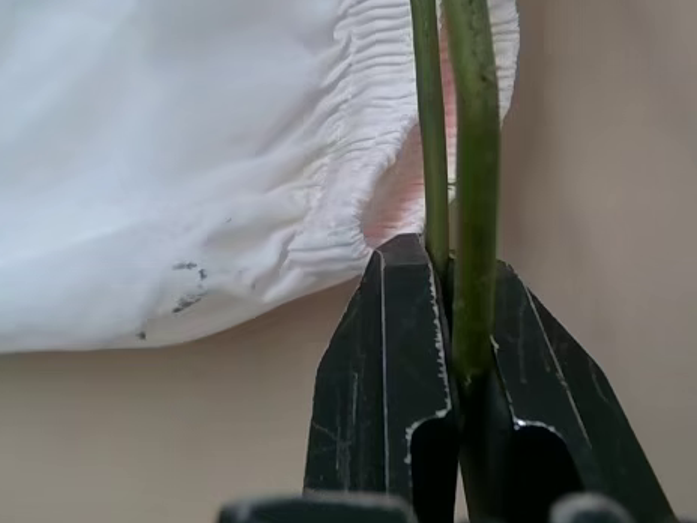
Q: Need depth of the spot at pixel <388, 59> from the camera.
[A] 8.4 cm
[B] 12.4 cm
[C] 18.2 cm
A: B
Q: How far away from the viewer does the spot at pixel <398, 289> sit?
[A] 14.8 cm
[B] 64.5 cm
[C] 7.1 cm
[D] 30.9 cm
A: C
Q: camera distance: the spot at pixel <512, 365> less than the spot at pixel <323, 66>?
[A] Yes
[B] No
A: A
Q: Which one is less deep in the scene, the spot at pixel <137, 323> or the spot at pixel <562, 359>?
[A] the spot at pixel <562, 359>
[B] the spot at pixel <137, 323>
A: A
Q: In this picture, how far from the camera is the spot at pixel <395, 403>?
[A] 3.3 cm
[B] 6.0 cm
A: B
